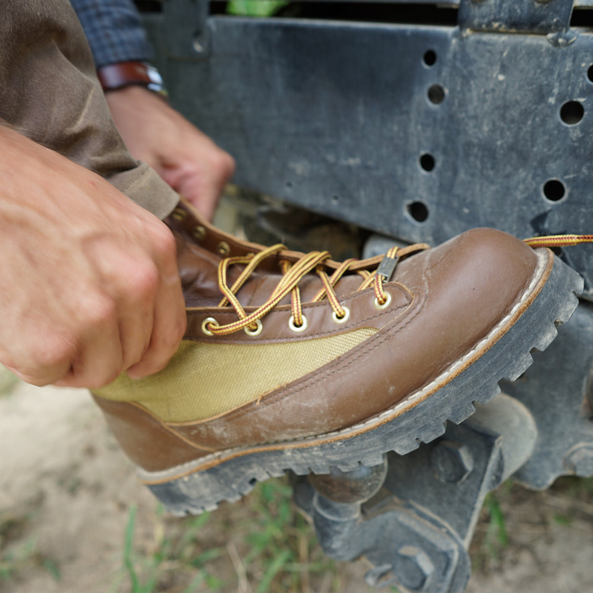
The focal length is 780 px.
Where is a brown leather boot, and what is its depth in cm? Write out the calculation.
Position in the image: (327, 356)
Edge pixels: (109, 422), (579, 278)
Apparent size = sqrt((579 - 109)**2 + (422 - 278)**2) = 492 px
Real size ~ 30.5 cm
Distance = focal length * real size / apparent size = 780 * 30.5 / 492 = 48.4 cm
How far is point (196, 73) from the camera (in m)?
0.68
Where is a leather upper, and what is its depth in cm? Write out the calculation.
Position in the image: (367, 370)
Edge pixels: (107, 414), (549, 269)
Apparent size = sqrt((549 - 107)**2 + (414 - 269)**2) = 465 px
Real size ~ 27.8 cm
Distance = focal length * real size / apparent size = 780 * 27.8 / 465 = 46.6 cm
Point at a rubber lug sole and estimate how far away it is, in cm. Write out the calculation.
Position in the image: (386, 433)
Edge pixels: (173, 513), (577, 303)
Apparent size = sqrt((577 - 173)**2 + (513 - 303)**2) = 455 px
Real size ~ 27.1 cm
Distance = focal length * real size / apparent size = 780 * 27.1 / 455 = 46.5 cm
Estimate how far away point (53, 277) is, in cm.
36.8
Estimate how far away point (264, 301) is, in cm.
49.5
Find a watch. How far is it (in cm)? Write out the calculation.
Position in the image: (130, 76)
Edge pixels: (97, 73), (162, 79)
Apparent size = sqrt((162 - 97)**2 + (79 - 73)**2) = 65 px
Real size ~ 5.2 cm
Distance = focal length * real size / apparent size = 780 * 5.2 / 65 = 62.4 cm
